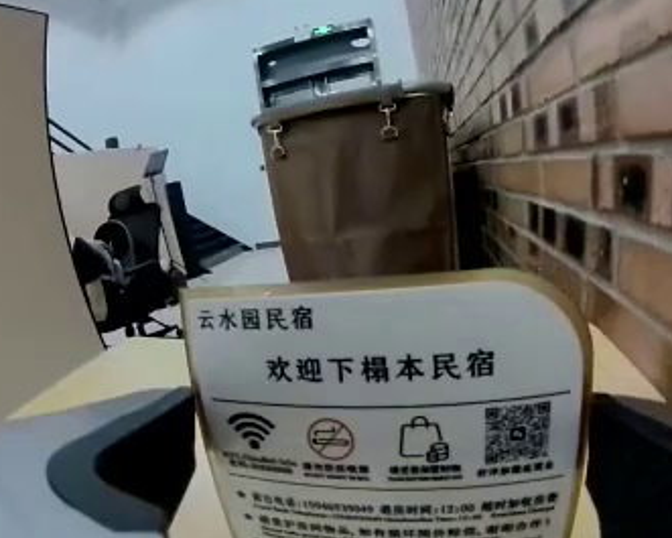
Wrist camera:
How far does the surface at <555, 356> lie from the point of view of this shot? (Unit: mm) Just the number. 61
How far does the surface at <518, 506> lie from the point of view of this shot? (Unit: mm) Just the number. 64
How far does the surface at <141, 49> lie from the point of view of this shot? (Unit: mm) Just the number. 4339
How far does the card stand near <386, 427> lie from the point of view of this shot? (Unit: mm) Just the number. 74
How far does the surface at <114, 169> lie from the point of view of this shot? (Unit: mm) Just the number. 3004
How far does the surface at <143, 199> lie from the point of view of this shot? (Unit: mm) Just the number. 1911
